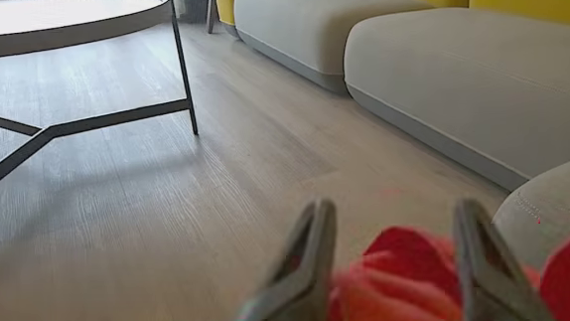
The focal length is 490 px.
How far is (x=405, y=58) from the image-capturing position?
54.77 inches

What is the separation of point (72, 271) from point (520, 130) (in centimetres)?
101.9

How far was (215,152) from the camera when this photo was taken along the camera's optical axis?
1.595 metres

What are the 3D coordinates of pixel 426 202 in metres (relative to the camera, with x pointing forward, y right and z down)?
(1.198, 0.353, 0.107)

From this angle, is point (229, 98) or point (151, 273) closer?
point (151, 273)

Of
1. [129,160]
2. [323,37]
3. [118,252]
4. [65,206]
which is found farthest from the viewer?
[323,37]

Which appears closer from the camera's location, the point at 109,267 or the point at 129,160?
the point at 109,267

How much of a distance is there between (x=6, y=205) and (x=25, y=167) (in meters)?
0.224

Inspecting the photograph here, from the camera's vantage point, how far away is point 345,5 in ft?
6.058

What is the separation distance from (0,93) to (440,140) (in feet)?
5.972

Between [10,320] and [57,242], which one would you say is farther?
[57,242]

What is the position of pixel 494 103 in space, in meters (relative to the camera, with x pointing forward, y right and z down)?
(1.087, 0.492, -0.137)

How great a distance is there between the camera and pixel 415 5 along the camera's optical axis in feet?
5.998

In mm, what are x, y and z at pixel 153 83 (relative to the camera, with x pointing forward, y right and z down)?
(2246, -540, -326)

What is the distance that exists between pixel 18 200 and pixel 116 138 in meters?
0.380

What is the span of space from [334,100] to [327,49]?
19.8 centimetres

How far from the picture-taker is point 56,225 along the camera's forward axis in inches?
52.49

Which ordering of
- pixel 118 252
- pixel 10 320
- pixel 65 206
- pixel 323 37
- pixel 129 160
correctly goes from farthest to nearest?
pixel 323 37
pixel 129 160
pixel 65 206
pixel 118 252
pixel 10 320

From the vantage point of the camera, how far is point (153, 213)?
1.326 metres

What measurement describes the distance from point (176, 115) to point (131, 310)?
100.2 centimetres

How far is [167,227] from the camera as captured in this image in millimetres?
1258

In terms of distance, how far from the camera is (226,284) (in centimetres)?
103.9

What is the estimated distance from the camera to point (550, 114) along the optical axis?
0.936 m
